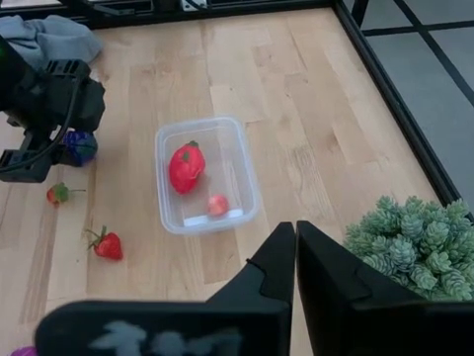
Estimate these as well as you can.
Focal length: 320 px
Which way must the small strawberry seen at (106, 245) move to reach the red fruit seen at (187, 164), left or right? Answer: Right
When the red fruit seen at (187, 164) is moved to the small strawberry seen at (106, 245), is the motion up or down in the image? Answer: Down
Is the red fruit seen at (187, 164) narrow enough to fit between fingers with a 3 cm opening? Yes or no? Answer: No
